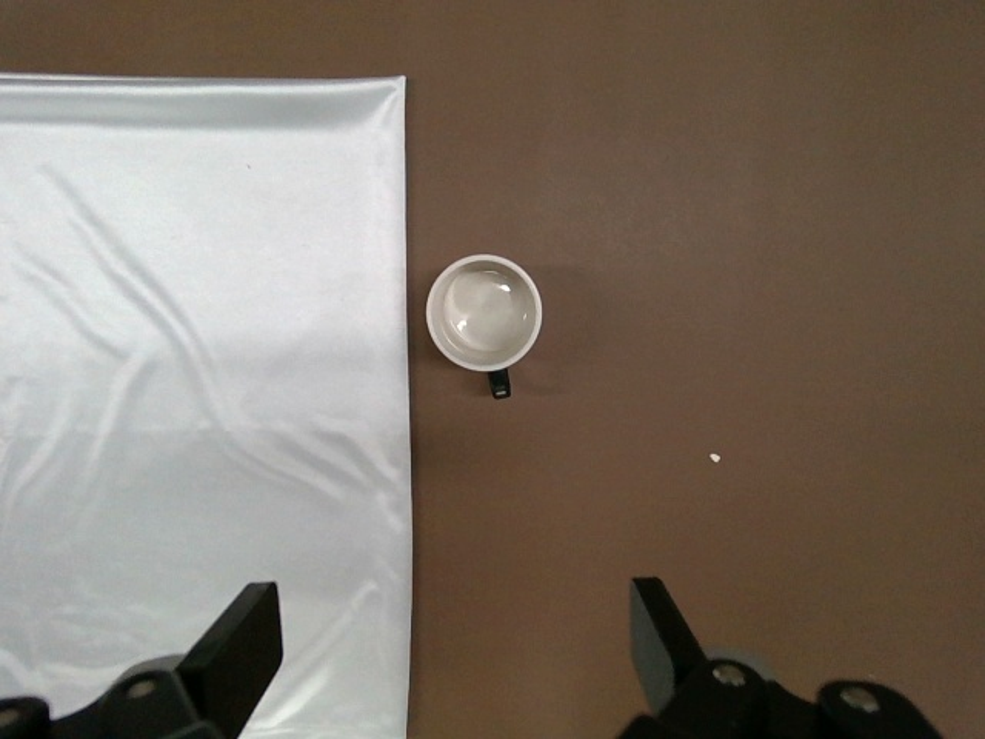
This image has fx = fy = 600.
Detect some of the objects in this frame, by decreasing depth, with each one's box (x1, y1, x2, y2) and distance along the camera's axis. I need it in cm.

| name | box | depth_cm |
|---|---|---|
| white satin cloth | [0, 75, 411, 739] | 58.5 |
| white mug | [426, 254, 542, 399] | 56.8 |

